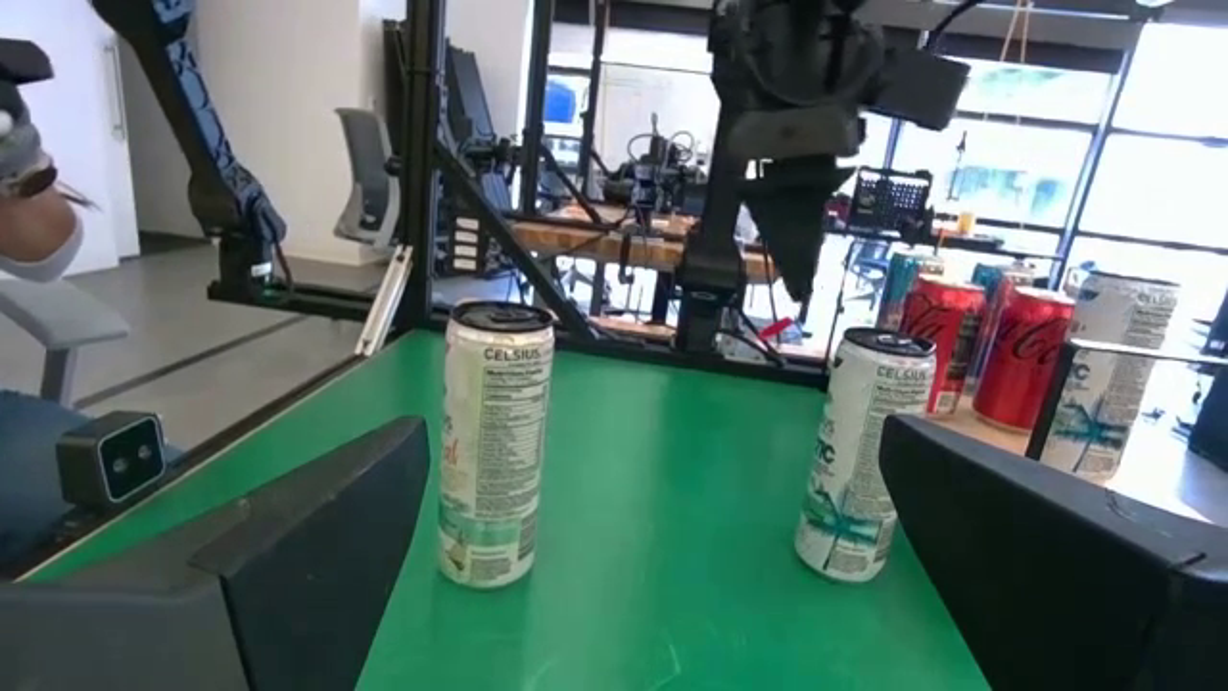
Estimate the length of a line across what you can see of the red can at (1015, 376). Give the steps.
Actual span ≈ 12.6 cm
Endpoints: (999, 425), (1044, 290)
Span in the image = sqrt((1044 - 999)^2 + (425 - 290)^2) = 142 px
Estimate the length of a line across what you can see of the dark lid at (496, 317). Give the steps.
Actual span ≈ 5.3 cm
Endpoints: (451, 317), (551, 317)
Span in the image = 551 - 451 = 100 px
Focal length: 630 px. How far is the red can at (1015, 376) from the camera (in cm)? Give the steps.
Distance from the camera = focal length * actual span / span in the image = 630 * 12.6 / 142 = 55.9 cm
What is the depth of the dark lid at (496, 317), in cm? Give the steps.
Distance from the camera = focal length * actual span / span in the image = 630 * 5.3 / 100 = 33.4 cm
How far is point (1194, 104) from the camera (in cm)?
353.9
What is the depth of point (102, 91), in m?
3.266
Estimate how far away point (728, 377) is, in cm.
81.6
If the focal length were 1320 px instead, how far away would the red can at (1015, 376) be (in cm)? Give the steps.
Distance from the camera = focal length * actual span / span in the image = 1320 * 12.6 / 142 = 117.1 cm
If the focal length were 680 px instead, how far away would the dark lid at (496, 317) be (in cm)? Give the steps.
Distance from the camera = focal length * actual span / span in the image = 680 * 5.3 / 100 = 36.0 cm
